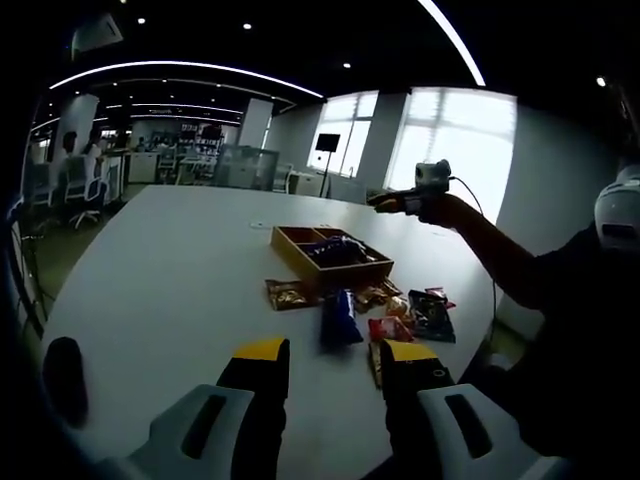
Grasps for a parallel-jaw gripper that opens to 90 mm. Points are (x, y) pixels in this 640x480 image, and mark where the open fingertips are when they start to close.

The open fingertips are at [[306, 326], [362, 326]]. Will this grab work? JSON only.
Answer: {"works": true}

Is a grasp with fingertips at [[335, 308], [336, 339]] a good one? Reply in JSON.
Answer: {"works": false, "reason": "too_narrow"}

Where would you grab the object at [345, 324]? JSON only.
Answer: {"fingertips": [[312, 319], [357, 324]]}

